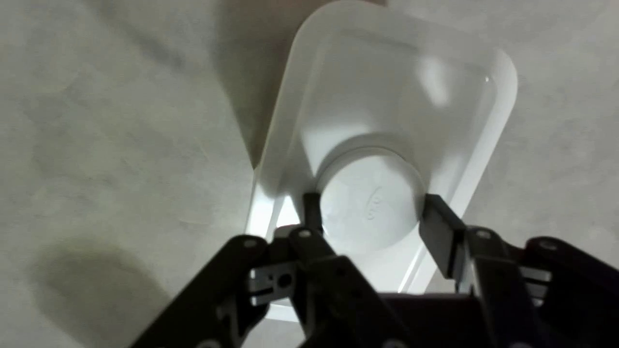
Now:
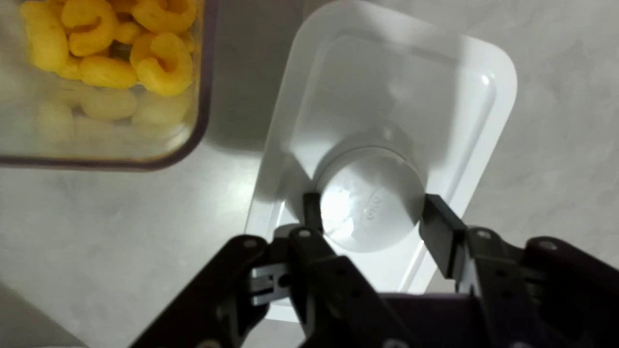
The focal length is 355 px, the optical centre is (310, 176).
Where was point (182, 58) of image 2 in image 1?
hidden
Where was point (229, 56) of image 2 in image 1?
hidden
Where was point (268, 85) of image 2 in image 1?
hidden
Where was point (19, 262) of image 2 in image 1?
hidden
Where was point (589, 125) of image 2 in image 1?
out of view
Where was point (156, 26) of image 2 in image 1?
hidden
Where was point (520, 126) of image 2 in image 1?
hidden
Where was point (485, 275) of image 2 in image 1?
on the gripper
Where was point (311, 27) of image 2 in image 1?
moved
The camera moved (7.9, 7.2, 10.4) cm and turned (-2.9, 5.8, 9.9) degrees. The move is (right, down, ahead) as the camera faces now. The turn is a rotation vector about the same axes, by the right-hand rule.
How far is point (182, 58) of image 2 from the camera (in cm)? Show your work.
Same point in image 1: hidden, so can't triangulate
Depth by eye ≈ 21.3 cm
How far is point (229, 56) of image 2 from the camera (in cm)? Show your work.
Same point in image 1: hidden, so can't triangulate
Depth by eye ≈ 26.0 cm
